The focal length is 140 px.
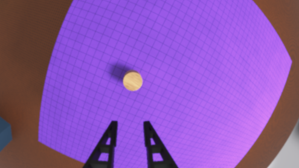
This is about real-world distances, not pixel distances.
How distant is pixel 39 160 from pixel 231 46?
7.386ft

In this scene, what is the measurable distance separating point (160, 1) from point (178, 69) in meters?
0.15

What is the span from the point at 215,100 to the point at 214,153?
203 mm

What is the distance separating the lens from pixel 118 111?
28.6cm

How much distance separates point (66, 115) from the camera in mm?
271

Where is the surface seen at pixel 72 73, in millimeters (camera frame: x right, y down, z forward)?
(-160, -23, 250)

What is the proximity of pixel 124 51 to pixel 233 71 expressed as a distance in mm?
272

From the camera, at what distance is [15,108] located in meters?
0.98

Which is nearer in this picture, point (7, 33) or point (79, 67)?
point (79, 67)

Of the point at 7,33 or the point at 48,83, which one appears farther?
the point at 7,33

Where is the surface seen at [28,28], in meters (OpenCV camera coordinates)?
(-1.108, -0.537, 0.820)

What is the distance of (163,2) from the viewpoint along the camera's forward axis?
23.9 cm

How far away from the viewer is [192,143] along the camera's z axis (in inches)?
13.51

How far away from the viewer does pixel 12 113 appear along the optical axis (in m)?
0.99

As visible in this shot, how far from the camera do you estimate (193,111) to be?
31.3cm

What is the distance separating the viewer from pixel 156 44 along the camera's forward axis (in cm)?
26.1

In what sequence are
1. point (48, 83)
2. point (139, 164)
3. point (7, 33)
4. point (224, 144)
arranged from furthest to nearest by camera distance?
point (7, 33) > point (224, 144) > point (139, 164) > point (48, 83)
